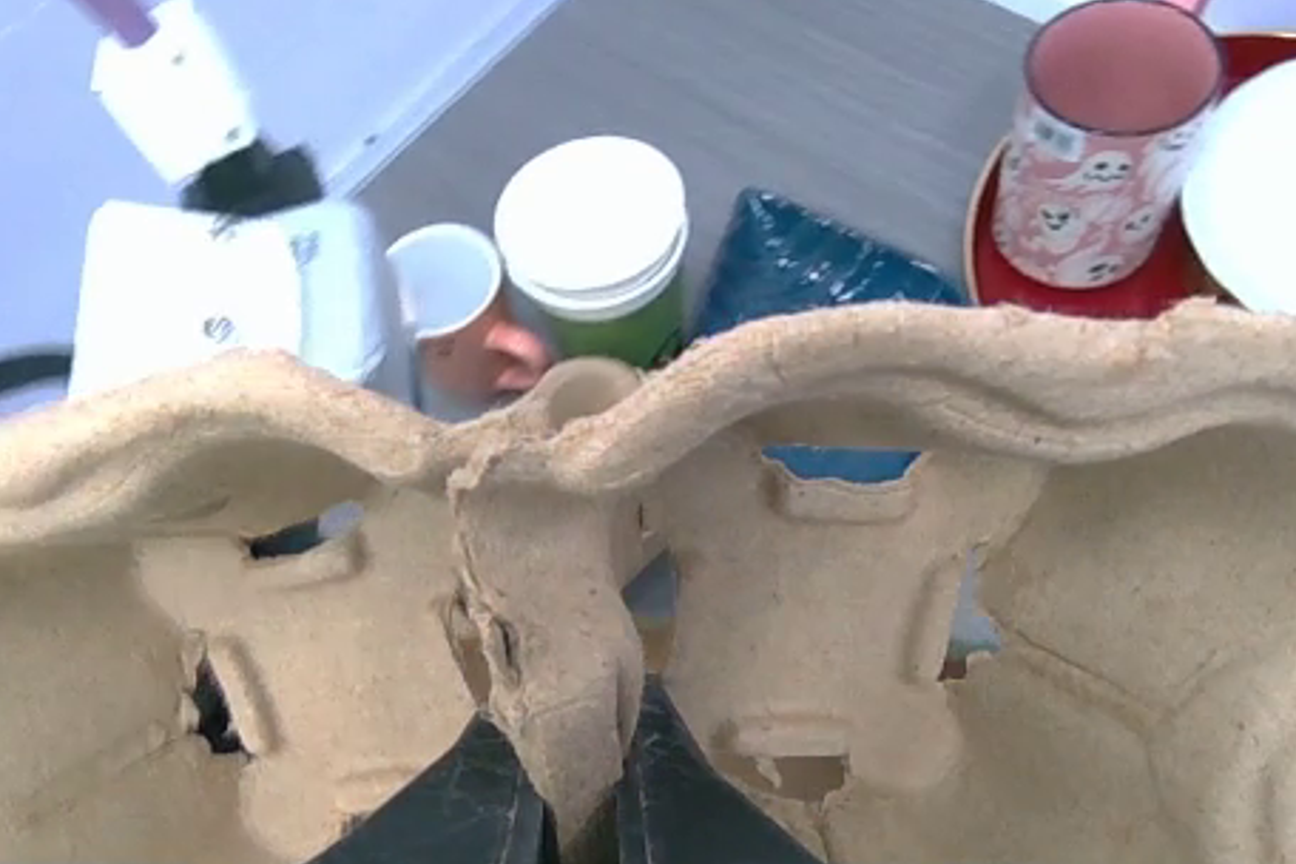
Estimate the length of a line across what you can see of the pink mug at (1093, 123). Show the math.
Physical span ≈ 8.1 cm
Endpoints: (1020, 106), (1194, 148)
Apparent span = √((1194 − 1020)² + (148 − 106)²) = 179 px
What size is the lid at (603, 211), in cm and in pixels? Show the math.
Physical span ≈ 8.9 cm
Endpoints: (499, 238), (683, 192)
Apparent span = √((683 − 499)² + (238 − 192)²) = 190 px
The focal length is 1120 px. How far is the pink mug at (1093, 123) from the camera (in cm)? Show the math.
Depth = focal length × physical span / apparent span = 1120 × 8.1 / 179 = 50.7 cm
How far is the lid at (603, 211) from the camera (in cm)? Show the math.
Depth = focal length × physical span / apparent span = 1120 × 8.9 / 190 = 52.5 cm
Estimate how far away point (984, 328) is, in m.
0.091
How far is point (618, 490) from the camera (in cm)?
9.3
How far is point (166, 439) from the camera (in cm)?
10.4
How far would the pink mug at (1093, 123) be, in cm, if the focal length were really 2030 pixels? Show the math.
Depth = focal length × physical span / apparent span = 2030 × 8.1 / 179 = 91.9 cm
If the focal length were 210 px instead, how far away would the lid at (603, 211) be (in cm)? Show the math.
Depth = focal length × physical span / apparent span = 210 × 8.9 / 190 = 9.8 cm
